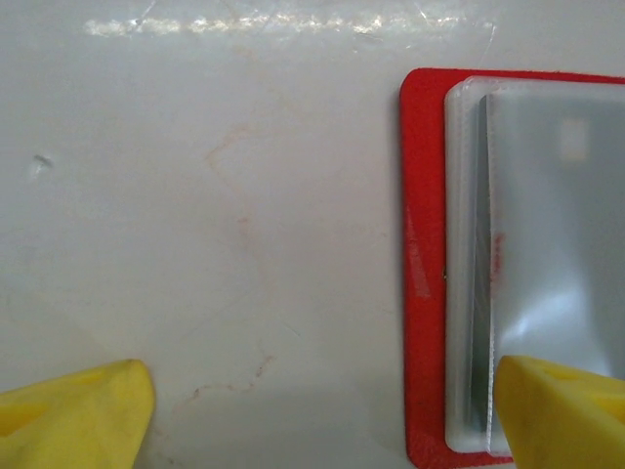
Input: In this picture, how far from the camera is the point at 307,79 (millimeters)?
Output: Maybe 100 mm.
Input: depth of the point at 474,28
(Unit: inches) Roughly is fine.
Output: Looks like 4 in.
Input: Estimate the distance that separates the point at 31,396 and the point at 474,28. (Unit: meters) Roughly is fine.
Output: roughly 0.14 m
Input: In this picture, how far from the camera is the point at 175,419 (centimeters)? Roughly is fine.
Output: I'd say 9 cm.
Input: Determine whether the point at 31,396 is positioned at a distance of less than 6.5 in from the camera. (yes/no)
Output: yes
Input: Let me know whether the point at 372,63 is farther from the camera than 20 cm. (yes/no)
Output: no
